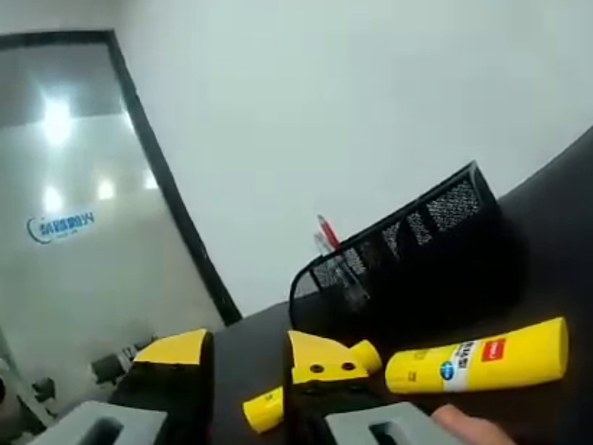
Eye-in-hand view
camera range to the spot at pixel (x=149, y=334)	85.0 centimeters.
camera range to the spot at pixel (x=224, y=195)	93.0 centimeters.
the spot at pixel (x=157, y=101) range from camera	103.5 centimeters.
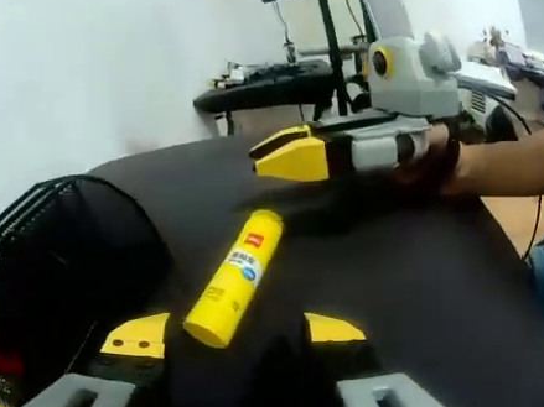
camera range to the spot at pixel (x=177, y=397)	11.4 centimeters.
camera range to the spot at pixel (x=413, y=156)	17.2 centimeters.
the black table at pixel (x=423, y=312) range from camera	13.9 centimeters.
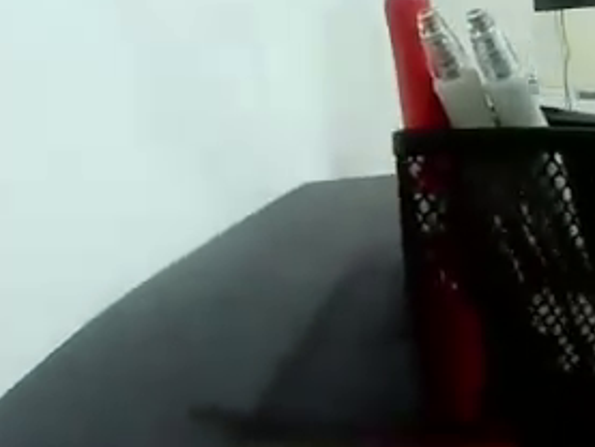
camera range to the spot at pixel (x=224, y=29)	48.7 centimeters.
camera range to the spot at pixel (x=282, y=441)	15.4 centimeters.
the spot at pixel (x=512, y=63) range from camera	9.1 centimeters.
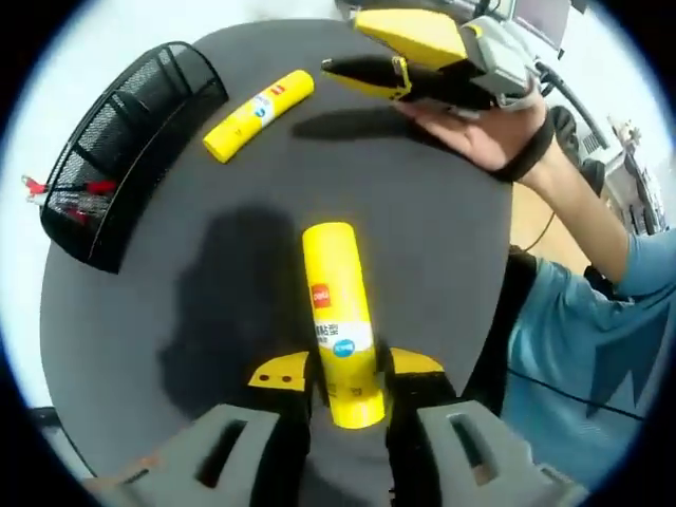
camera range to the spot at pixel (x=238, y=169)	15.9 centimeters.
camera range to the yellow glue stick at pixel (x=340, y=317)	10.8 centimeters.
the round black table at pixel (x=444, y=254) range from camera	14.4 centimeters.
